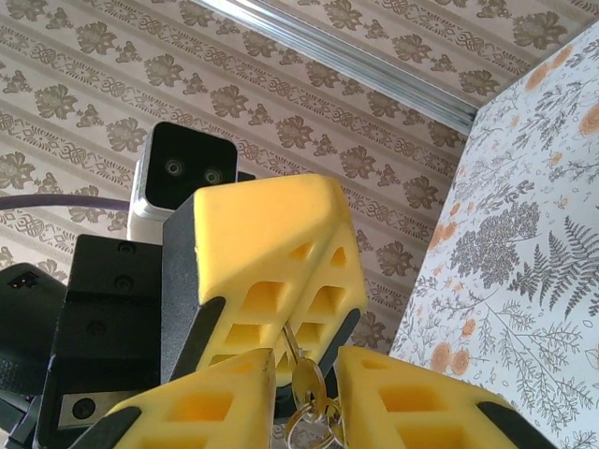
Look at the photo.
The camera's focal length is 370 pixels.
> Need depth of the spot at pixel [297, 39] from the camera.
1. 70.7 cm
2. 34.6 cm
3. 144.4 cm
1
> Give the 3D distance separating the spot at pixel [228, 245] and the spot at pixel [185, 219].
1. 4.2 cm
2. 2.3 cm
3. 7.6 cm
2
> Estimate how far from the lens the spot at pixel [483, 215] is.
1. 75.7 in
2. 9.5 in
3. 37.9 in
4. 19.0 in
4
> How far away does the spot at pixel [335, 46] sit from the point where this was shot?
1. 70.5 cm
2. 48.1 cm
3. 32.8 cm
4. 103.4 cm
1
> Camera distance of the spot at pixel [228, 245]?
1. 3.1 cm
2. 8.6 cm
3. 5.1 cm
2
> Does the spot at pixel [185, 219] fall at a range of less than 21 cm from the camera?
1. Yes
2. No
1
